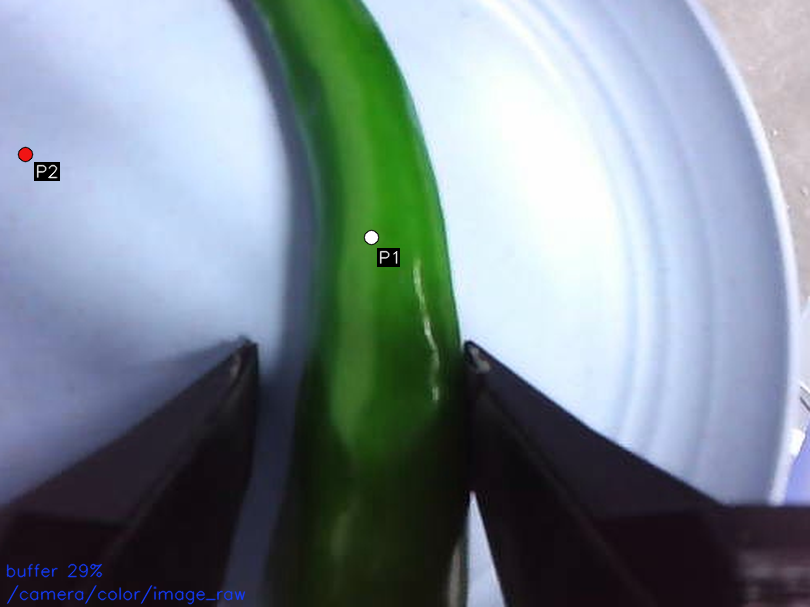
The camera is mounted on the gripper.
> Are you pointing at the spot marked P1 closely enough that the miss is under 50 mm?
yes
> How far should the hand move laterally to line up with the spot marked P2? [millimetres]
60 left
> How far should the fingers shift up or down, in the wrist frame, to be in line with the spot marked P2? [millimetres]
36 up
